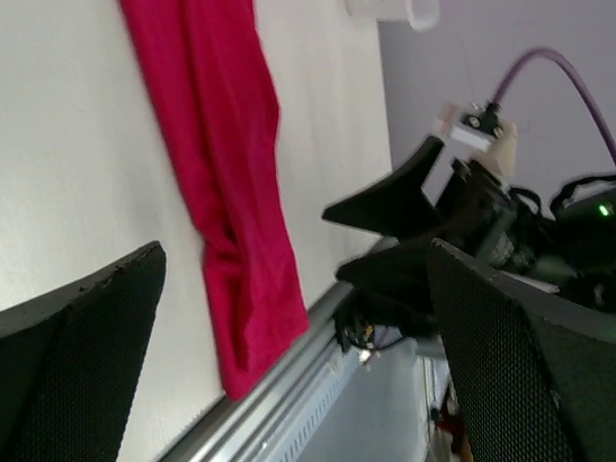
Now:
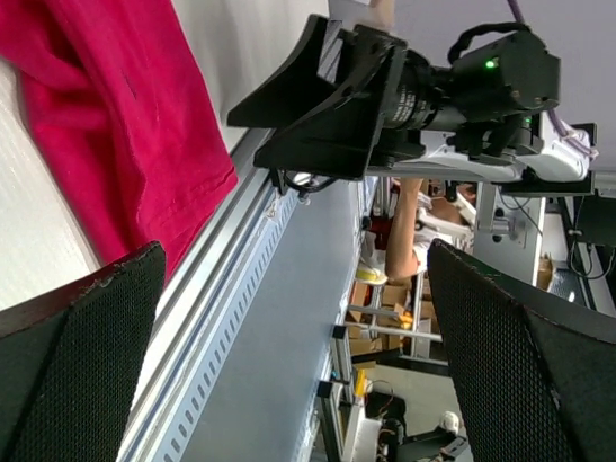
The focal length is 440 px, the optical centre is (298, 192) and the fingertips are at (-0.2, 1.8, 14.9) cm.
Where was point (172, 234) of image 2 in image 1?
[260, 353]
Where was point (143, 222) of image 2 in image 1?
[247, 338]
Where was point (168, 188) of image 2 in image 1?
[263, 322]
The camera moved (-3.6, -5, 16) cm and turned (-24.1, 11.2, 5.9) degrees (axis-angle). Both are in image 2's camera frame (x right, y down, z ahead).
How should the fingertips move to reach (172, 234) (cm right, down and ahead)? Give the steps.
Same point in image 1: (260, 353)
Lens distortion: small
With the camera's turn undone = (260, 353) rotated by (24.1, -11.2, -5.9) degrees = (182, 170)
Parallax in y = 170 - 234 = -64 px
Pixels from centre = 170 - 192 = -22 px
Depth = (focal length * move down - pixels from centre * move ahead) / parallax = (440 * (-5) - (-22) * 16) / (-64) = (-2200 - (-352)) / (-64) = -1848 / (-64) = 28.9 cm
Right of the camera = (x - centre x) * depth / focal length = (172 - 298) * 28.9 / 440 = -8.3 cm
Down from the camera = (y - centre y) * depth / focal length = (234 - 192) * 28.9 / 440 = 2.8 cm
From the fingertips = (right, down, depth) - fingertips = (-8.3, 2.8, 28.9) - (-0.2, 1.8, 14.9) = (-8.1, 1.0, 14.0) cm
Between the fingers? no
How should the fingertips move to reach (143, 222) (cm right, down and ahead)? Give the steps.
Same point in image 1: (247, 338)
Lens distortion: small
With the camera's turn undone = (247, 338) rotated by (24.1, -11.2, -5.9) degrees = (166, 158)
Parallax in y = 158 - 222 = -64 px
Pixels from centre = 158 - 192 = -34 px
Depth = (focal length * move down - pixels from centre * move ahead) / parallax = (440 * (-5) - (-34) * 16) / (-64) = (-2200 - (-544)) / (-64) = -1656 / (-64) = 25.9 cm
Right of the camera = (x - centre x) * depth / focal length = (143 - 298) * 25.9 / 440 = -9.1 cm
Down from the camera = (y - centre y) * depth / focal length = (222 - 192) * 25.9 / 440 = 1.8 cm
From the fingertips = (right, down, depth) - fingertips = (-9.1, 1.8, 25.9) - (-0.2, 1.8, 14.9) = (-8.9, 0.0, 11.0) cm
Between the fingers? no
